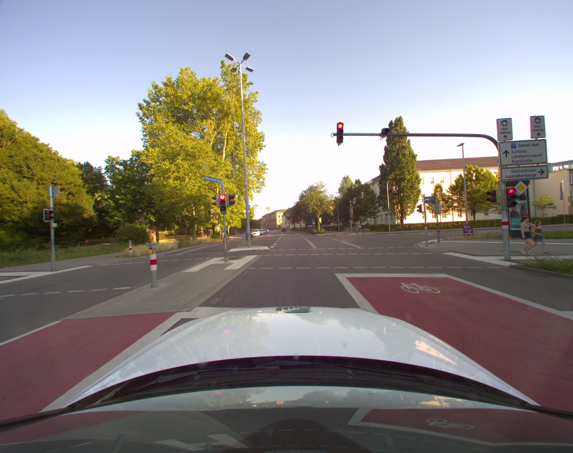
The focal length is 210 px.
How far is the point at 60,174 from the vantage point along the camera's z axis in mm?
28541

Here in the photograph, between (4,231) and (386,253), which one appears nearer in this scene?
(386,253)

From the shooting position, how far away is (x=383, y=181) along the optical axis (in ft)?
138

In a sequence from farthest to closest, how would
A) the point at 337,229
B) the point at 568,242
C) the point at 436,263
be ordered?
the point at 337,229, the point at 568,242, the point at 436,263

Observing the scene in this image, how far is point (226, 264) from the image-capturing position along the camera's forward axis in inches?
365

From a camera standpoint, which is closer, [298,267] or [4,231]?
[298,267]

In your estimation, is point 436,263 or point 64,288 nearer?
point 64,288

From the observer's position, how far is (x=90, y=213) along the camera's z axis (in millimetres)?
30883

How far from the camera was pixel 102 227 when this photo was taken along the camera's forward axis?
45319mm

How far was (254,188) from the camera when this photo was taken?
39.3 m

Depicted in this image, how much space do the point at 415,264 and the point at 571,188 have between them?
66281 millimetres

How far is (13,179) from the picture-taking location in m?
24.7

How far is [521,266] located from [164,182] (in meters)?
28.8

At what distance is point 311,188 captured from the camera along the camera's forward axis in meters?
44.8

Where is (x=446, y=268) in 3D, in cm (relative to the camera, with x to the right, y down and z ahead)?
(555, 153, 760)

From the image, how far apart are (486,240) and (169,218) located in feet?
191

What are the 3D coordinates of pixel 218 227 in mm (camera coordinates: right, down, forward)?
(-12707, 438, 37786)

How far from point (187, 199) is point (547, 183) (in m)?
75.0

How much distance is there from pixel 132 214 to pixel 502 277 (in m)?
51.9

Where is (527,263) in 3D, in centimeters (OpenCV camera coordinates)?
(820, 131, 743)

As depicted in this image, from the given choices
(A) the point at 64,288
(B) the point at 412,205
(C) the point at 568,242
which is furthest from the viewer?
(B) the point at 412,205

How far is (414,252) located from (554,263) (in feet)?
18.9

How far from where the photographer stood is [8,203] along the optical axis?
23.3 meters
